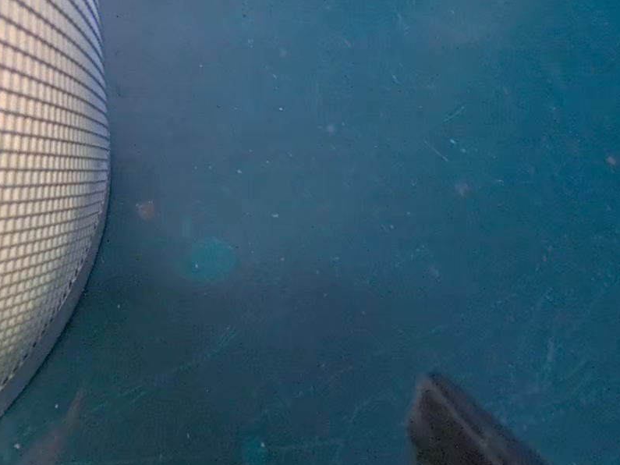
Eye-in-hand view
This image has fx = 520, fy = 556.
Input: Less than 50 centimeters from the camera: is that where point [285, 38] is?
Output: yes
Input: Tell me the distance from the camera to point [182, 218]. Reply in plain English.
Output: The range from the camera to point [182, 218] is 19.8 centimeters.
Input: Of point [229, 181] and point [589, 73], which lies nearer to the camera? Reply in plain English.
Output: Looking at point [229, 181] and point [589, 73], the camera sits closer to point [229, 181].
